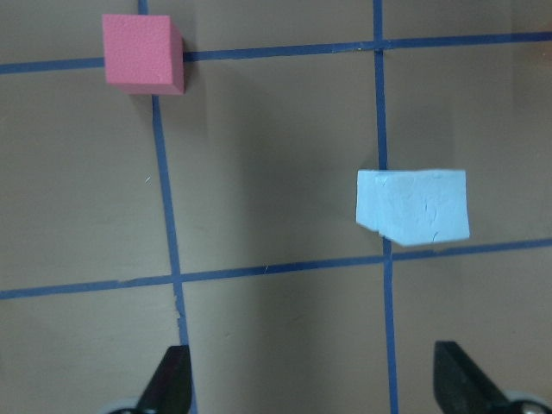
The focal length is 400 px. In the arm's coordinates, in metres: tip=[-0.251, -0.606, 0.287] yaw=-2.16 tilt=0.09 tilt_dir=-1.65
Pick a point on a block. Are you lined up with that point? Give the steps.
Block: pixel (142, 45)
Spot straight below the gripper: (271, 241)
Offset right in the picture ≈ -0.115 m
Offset up in the picture ≈ 0.192 m
Picture right, in the arm's axes = (cos(yaw), sin(yaw)) = (cos(-2.16), sin(-2.16)) = (-0.556, -0.831)
Picture up, in the arm's axes = (-sin(yaw), cos(yaw)) = (0.831, -0.556)
Move = offset right · picture right + offset up · picture up = -0.115 · (-0.556, -0.831) + 0.192 · (0.831, -0.556) = (0.223, -0.011) m
Goal = tip + move = (-0.251, -0.606) + (0.223, -0.011) = (-0.028, -0.617) m
Length of the move = √(0.223² + (-0.011)²) = 0.223 m
Lined up (within 0.02 m)? 0.223 ≥ 0.02, so no
